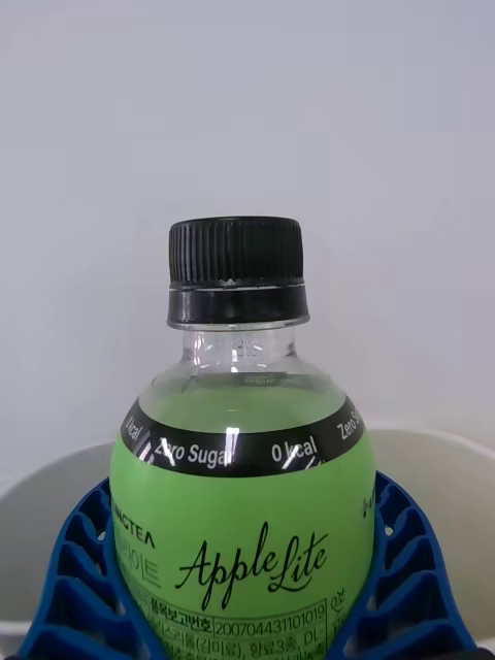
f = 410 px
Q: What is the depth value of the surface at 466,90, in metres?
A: 0.281 metres
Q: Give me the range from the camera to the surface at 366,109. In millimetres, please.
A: 297 millimetres
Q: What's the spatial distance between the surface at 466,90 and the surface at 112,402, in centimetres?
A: 40.5 centimetres
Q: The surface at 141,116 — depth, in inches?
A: 13.2 inches
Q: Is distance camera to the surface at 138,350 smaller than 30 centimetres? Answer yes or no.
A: no
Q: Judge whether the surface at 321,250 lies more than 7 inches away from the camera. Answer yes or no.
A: yes
